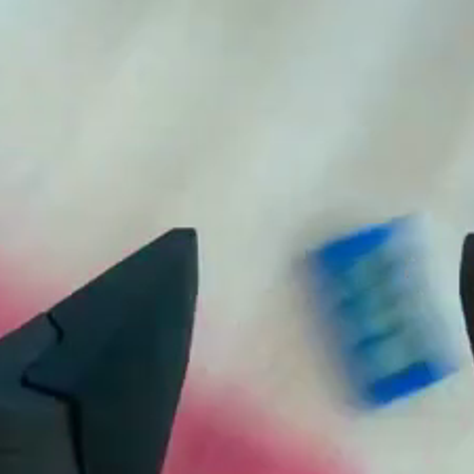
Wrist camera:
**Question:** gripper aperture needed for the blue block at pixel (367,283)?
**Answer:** About 40 mm

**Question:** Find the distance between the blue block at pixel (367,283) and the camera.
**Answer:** About 271 mm

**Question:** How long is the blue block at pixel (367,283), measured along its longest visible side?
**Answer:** About 65 mm

